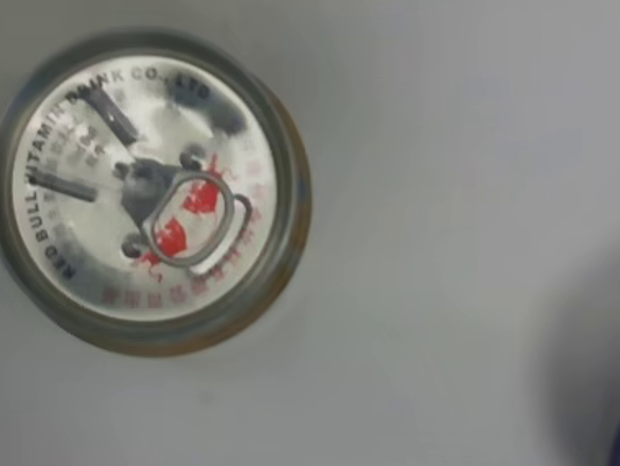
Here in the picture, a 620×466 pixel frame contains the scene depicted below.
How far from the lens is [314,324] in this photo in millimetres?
283

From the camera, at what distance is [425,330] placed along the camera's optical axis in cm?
28.4

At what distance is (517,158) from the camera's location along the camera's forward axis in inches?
11.41

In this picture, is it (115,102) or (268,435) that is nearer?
(115,102)

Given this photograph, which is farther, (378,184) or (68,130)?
(378,184)

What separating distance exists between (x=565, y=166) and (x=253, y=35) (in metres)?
0.097

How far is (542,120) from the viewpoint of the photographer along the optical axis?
11.47 inches

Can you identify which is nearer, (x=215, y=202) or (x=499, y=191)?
(x=215, y=202)

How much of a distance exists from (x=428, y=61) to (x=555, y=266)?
69mm

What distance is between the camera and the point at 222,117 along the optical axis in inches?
7.47

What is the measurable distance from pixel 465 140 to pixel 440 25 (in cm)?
3.4

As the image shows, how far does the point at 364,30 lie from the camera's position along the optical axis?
29.2 cm

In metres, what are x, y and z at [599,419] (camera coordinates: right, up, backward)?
(0.081, -0.052, -0.281)

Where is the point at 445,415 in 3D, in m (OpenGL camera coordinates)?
(0.039, -0.052, -0.281)

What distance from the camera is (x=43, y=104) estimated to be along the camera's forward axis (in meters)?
0.184

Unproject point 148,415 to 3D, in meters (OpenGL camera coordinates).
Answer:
(-0.046, -0.052, -0.278)

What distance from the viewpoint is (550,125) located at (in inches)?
11.47

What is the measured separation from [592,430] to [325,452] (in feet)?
0.246

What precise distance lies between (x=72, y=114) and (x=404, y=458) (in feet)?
0.480

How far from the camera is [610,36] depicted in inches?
11.59

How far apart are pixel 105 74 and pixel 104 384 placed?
0.393 ft
